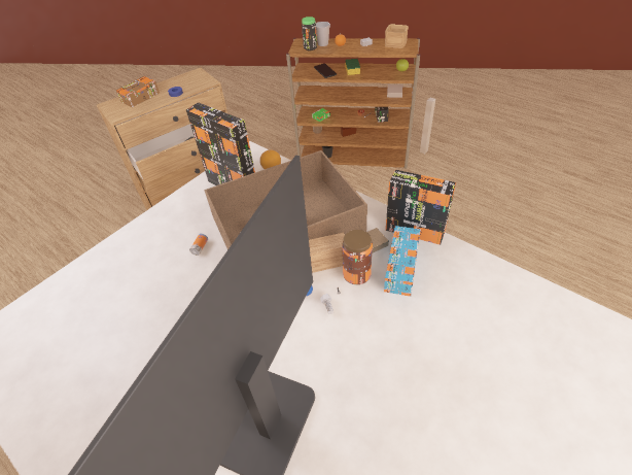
Operator: Guess how far the jar located at (357, 257) is from the lens.
Robot: about 1097 millimeters
Operator: Guess how far the box located at (419, 204) is from the lens.
Robot: about 1193 millimeters
Operator: Guess how far the spot at (237, 195) is from the lens.
Robot: about 1383 millimeters
Operator: Guess how far the spot at (234, 463) is from the lens.
Robot: about 889 millimeters
Operator: Guess how far the spot at (313, 268) is from the lens.
Robot: about 1214 millimeters
Operator: Guess how far the spot at (77, 366) is from the lens.
Robot: about 1073 millimeters
Operator: Checking: how far is the spot at (88, 473) from my camera right now?
Robot: about 440 millimeters
Operator: camera to the spot at (604, 263) distance pls
Robot: about 2137 millimeters
